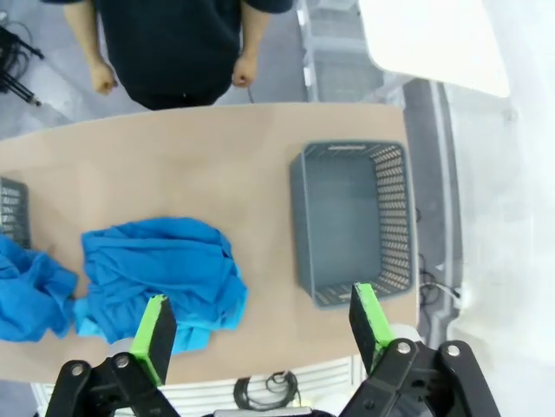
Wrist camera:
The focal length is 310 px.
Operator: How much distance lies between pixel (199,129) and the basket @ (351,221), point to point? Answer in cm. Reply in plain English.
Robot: Straight line: 38.6 cm.
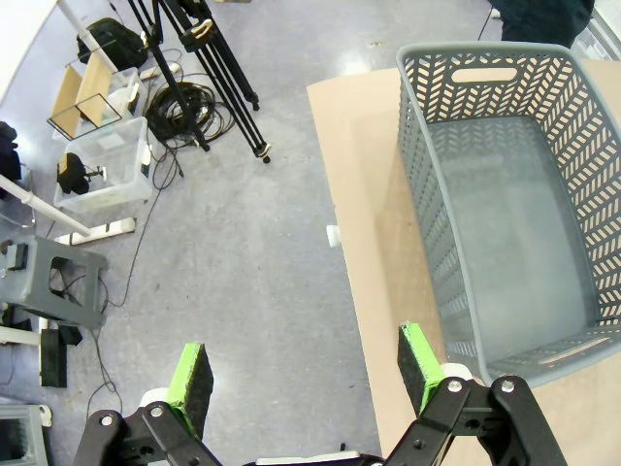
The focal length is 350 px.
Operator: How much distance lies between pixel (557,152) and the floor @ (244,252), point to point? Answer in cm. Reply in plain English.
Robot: Straight line: 113.9 cm.
